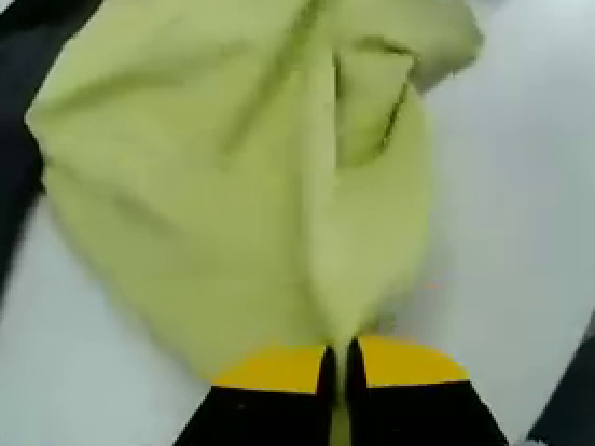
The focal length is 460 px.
The distance between the lens and the white tabletop @ (552,160) is two hundred sixty-eight millimetres.
The distance between the lens and the yellow shirt @ (251,138) is two hundred forty-eight millimetres.
Of the spot at pixel (395,65) and the spot at pixel (257,197), the one with the larger depth is the spot at pixel (395,65).
The yellow shirt @ (251,138) and the white tabletop @ (552,160) sit about one hundred ninety-six millimetres from each other.
In camera coordinates, the spot at pixel (85,70) has a depth of two hundred sixty-one millimetres.
In the real scene, the spot at pixel (395,65) and the spot at pixel (210,74) are separated by one hundred fourteen millimetres, point to point.
In camera coordinates, the spot at pixel (54,395) has a depth of one hundred eighty-one millimetres.
